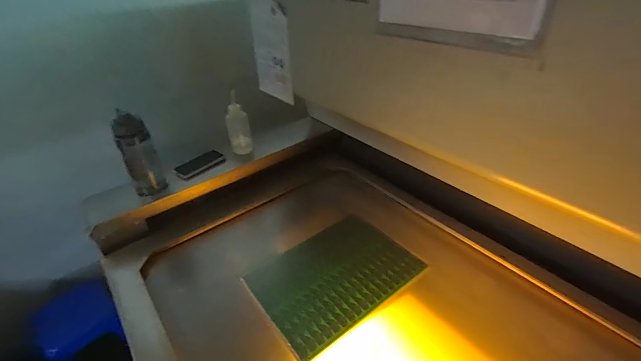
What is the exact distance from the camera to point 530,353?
84.8cm

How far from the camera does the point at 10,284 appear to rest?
1.382m

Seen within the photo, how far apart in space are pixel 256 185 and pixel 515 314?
845mm

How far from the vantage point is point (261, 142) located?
141.0 cm

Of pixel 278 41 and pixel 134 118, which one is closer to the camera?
pixel 134 118

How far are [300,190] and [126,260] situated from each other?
56.3 centimetres

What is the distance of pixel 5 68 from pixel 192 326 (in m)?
0.829

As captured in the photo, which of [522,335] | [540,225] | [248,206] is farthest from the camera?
[248,206]

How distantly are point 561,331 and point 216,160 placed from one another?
1080mm

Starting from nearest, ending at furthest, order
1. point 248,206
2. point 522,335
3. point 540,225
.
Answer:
1. point 540,225
2. point 522,335
3. point 248,206

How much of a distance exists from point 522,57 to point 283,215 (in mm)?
878

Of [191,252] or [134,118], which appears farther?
[191,252]

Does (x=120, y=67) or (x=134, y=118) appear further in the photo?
(x=120, y=67)

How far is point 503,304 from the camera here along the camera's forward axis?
3.035ft

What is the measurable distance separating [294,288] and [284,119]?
773 mm

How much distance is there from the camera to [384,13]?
2.114ft

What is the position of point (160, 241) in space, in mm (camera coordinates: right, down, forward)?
(-451, 172, 940)

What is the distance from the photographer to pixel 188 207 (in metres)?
1.001

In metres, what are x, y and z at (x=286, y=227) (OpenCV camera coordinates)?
(-0.121, 0.166, 1.178)

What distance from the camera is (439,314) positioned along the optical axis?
98.7 cm

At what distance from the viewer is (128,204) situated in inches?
38.80

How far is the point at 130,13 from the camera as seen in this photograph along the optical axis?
1036 mm

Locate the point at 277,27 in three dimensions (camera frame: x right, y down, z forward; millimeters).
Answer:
(-123, -440, 961)
